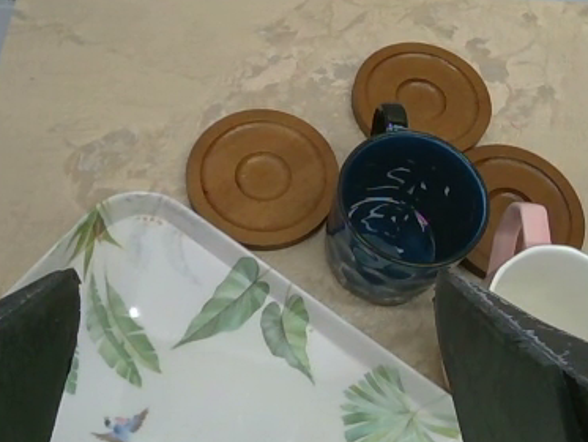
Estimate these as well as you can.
point [357, 217] camera distance:
411 mm
point [218, 329] camera distance:
395 mm
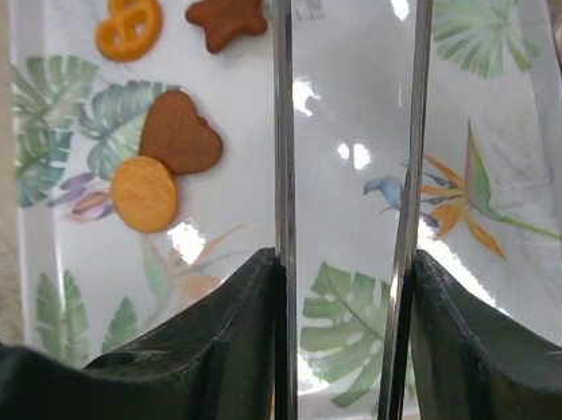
point [334, 170] camera distance:
294 mm
point [101, 350] camera distance:
314 mm
